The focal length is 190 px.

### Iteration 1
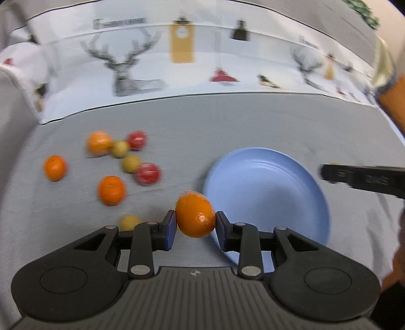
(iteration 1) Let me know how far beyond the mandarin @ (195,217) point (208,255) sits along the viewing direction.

Something like 71 mm.

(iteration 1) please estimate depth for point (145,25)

It's roughly 348 mm from the lens.


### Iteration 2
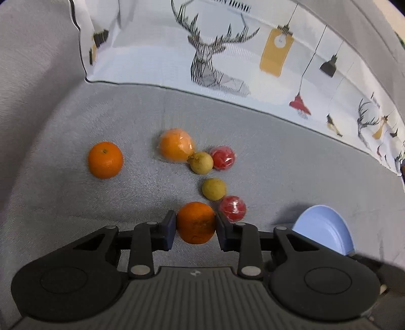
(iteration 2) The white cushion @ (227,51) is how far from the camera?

332 mm from the camera.

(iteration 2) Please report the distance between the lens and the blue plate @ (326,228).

Somewhere near 255 mm.


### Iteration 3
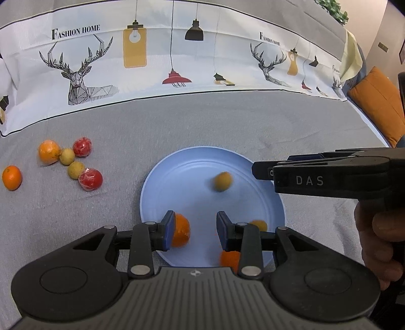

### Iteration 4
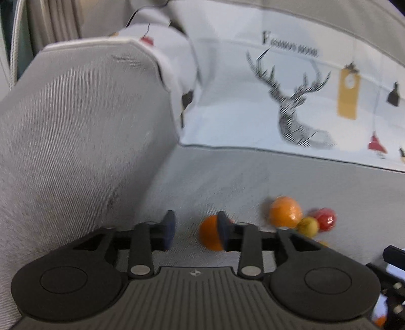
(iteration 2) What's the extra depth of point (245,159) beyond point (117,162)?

Looks like 88 mm.


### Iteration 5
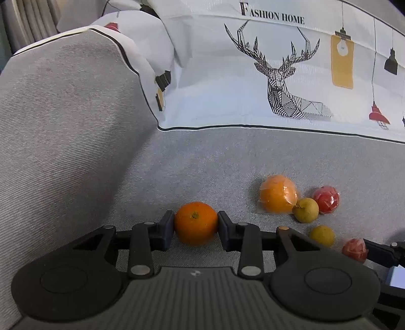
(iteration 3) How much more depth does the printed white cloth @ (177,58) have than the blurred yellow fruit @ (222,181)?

Depth difference is 189 mm.

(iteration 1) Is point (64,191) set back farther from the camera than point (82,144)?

No.

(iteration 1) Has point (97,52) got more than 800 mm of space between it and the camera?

No.

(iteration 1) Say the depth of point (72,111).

Estimated at 322 mm.

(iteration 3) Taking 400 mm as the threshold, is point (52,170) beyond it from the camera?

No.

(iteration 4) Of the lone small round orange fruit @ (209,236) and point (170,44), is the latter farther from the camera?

Yes.

